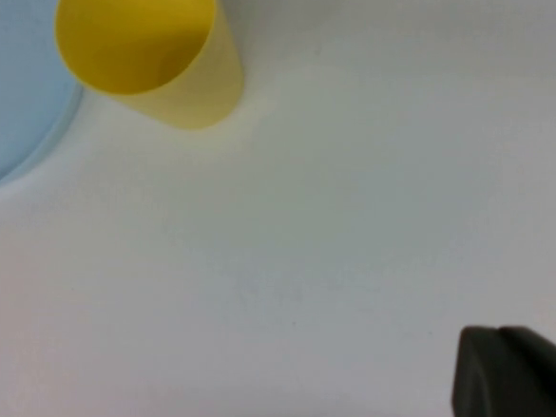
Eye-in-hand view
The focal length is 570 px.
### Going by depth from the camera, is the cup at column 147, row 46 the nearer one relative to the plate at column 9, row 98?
yes

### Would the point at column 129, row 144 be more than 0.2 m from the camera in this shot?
yes

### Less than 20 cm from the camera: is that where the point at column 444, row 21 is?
no

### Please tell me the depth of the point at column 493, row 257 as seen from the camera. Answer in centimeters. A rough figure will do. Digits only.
31

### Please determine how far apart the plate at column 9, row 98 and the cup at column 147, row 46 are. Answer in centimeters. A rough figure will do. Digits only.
12

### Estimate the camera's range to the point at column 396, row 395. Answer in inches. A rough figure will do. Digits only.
12

